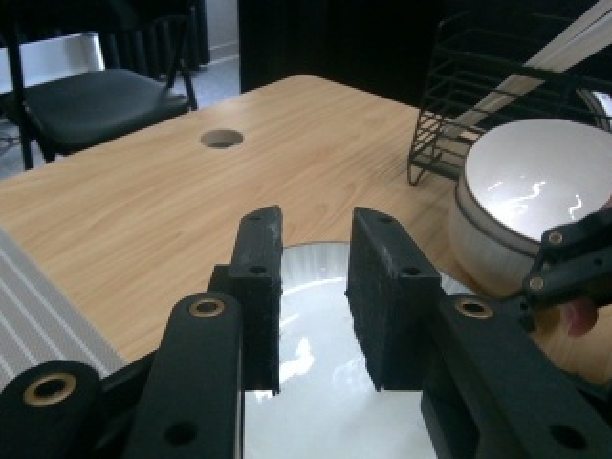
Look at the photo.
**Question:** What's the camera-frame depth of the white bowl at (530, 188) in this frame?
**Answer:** 11.0 inches

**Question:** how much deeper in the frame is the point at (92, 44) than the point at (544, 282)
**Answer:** 57.0 inches

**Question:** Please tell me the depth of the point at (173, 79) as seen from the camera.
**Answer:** 44.4 inches

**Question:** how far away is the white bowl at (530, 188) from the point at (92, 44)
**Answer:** 72.1 inches

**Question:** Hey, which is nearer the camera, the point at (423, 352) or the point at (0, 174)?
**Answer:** the point at (423, 352)

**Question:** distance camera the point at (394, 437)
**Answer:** 8.4 inches

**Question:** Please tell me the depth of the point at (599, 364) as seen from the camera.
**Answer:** 10.6 inches

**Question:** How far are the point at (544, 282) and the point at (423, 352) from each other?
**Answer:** 4.9 inches

